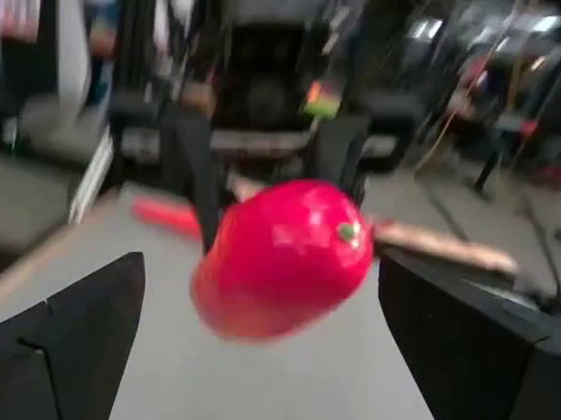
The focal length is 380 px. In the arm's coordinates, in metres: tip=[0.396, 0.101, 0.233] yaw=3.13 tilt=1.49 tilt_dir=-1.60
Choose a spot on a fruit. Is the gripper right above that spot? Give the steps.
Fruit: at (283, 257)
Spot straight below the gripper: below the picture
Gap right in the picture ≈ 0.007 m
Gap up in the picture ≈ 0.017 m
Picture right, in the arm's axes = (cos(yaw), sin(yaw)) = (cos(3.13), sin(3.13)) = (-1.000, 0.012)
Picture up, in the arm's axes = (-sin(yaw), cos(yaw)) = (-0.012, -1.000)
Move = gap right × picture right + gap up × picture up = 0.007 × (-1.000, 0.012) + 0.017 × (-0.012, -1.000) = (-0.007, -0.017) m
Target = tip + move = (0.396, 0.101) + (-0.007, -0.017) = (0.389, 0.084) m
Distance to move = √((-0.007)² + (-0.017)²) = 0.018 m
Lined up (within 0.02 m)? 0.018 < 0.02, so yes
